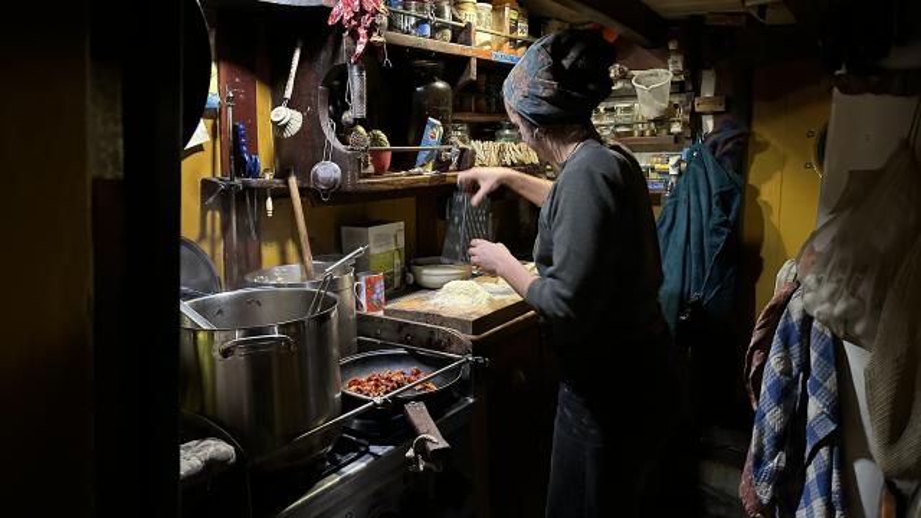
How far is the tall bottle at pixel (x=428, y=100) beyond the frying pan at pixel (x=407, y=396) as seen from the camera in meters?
~0.71 meters
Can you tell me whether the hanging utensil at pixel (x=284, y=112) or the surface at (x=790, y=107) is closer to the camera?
The hanging utensil at pixel (x=284, y=112)
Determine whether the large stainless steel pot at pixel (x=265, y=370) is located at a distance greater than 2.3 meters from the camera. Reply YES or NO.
NO
